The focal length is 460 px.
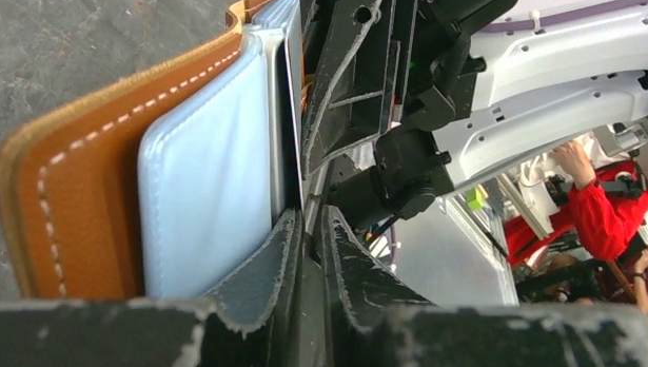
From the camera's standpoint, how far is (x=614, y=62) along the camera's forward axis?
36.5cm

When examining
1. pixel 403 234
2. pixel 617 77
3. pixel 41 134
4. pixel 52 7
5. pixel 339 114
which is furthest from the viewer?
pixel 403 234

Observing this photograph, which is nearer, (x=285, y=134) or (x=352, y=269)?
(x=352, y=269)

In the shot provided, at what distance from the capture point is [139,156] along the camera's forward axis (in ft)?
0.228

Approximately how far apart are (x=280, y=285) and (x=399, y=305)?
0.076 feet

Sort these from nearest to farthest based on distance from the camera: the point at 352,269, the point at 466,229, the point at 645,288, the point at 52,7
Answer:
1. the point at 352,269
2. the point at 52,7
3. the point at 466,229
4. the point at 645,288

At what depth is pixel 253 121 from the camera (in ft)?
0.334

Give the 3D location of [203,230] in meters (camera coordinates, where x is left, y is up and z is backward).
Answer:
(0.023, -0.009, -0.088)

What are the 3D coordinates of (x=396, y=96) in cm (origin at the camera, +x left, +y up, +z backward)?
(-4.0, 4.8, -24.7)

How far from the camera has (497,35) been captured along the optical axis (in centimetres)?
34.8

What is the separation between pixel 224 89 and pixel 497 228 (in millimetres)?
1121

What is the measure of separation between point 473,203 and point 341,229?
0.934 metres

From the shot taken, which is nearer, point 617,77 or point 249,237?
point 249,237

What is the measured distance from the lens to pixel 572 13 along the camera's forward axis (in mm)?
352

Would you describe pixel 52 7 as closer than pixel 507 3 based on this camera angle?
No

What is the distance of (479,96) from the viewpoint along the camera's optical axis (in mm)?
366

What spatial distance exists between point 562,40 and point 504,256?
0.776 metres

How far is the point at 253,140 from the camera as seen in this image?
103 mm

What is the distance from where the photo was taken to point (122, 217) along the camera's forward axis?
70 millimetres

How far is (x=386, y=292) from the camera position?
0.080 m

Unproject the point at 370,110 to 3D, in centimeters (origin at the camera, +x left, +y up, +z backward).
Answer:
(-2.4, 3.9, -23.8)

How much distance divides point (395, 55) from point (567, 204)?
54.80 inches

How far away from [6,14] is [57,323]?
0.379 m
